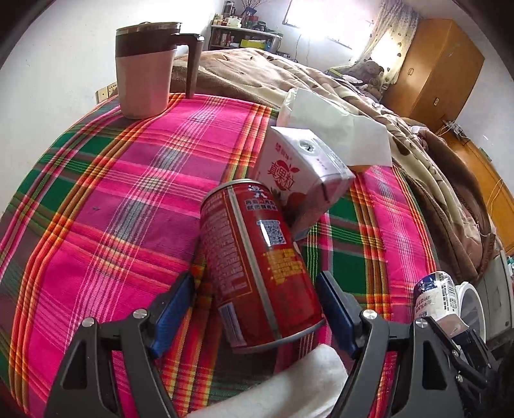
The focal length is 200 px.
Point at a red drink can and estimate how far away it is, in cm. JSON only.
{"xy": [257, 257], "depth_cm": 8.5}
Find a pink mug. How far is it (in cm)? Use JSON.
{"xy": [145, 71], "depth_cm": 15.5}
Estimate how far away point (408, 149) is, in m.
0.493
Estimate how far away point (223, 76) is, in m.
0.430
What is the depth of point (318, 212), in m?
0.115
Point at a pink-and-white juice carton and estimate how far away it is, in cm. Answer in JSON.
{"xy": [299, 174], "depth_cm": 9.8}
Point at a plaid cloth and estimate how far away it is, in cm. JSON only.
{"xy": [112, 193], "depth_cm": 13.5}
